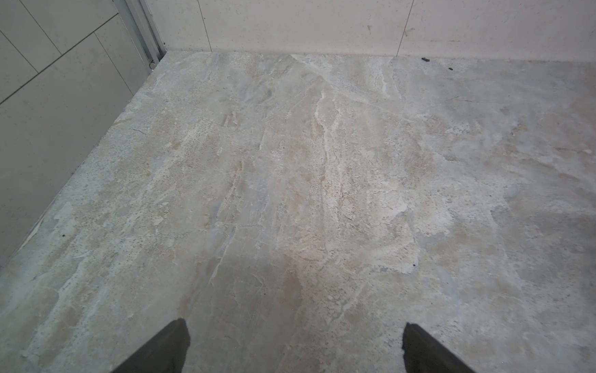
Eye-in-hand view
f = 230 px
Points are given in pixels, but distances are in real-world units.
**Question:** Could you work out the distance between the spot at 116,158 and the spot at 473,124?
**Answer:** 37.3 centimeters

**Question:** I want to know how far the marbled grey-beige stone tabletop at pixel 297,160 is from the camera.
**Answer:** 22.3 centimeters

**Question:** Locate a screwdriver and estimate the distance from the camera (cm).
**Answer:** no screwdriver visible

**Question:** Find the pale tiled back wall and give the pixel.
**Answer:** 297,17

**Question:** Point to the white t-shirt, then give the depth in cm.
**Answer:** white t-shirt not found

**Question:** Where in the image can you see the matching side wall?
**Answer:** 31,89

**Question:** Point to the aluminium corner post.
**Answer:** 137,21

